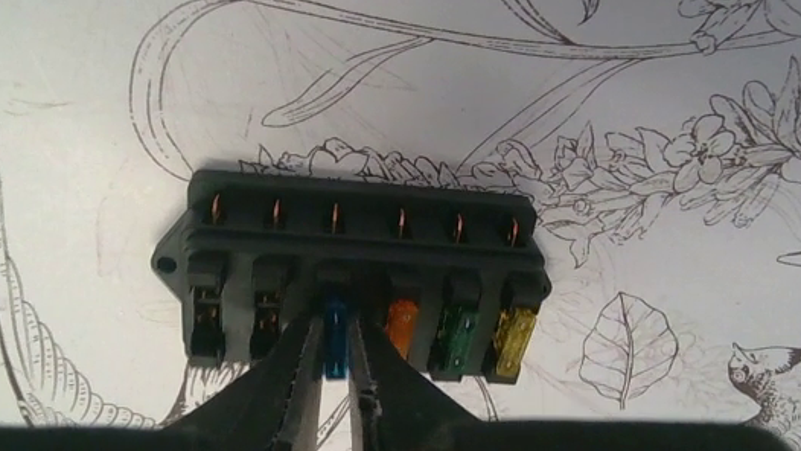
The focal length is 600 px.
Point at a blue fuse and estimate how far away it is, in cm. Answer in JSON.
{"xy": [334, 319], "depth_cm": 14.8}
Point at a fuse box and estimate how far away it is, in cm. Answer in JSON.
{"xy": [442, 265], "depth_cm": 15.1}
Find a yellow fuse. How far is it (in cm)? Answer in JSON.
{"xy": [516, 322], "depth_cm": 15.4}
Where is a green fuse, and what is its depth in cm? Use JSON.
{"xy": [456, 326], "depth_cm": 15.5}
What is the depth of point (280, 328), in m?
0.159
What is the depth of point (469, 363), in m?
0.165
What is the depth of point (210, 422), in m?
0.079
